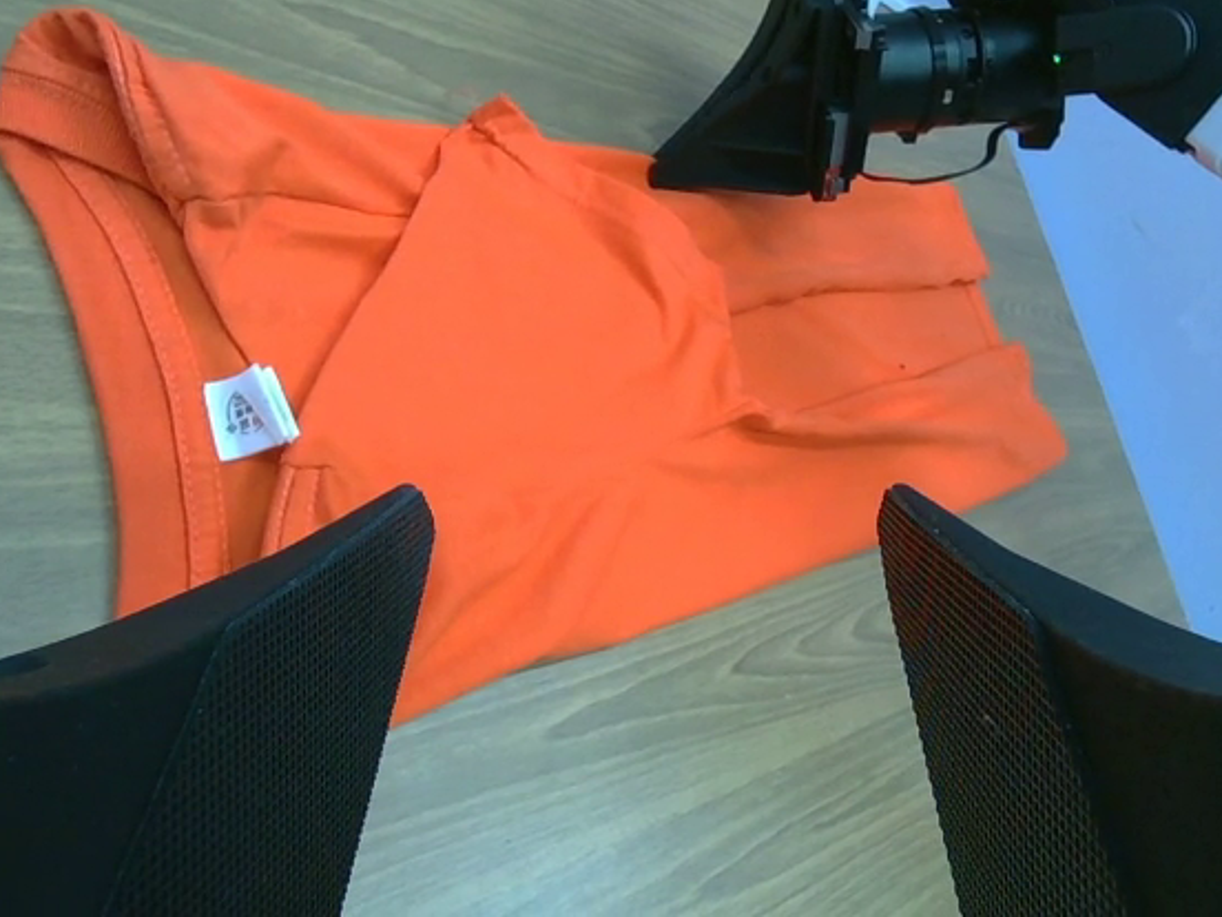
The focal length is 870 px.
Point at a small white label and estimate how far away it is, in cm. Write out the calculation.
Pixel: (249, 413)
Edges: (210, 424), (286, 399)
Size in pixels = sqrt((286 - 210)**2 + (424 - 399)**2) = 80 px
Real size ~ 2.4 cm
Depth = focal length * real size / size in pixels = 870 * 2.4 / 80 = 26.1 cm
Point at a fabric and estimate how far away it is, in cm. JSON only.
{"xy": [651, 402], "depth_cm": 39.1}
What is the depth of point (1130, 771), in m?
0.066
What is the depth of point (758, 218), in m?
0.507
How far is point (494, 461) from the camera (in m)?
0.319
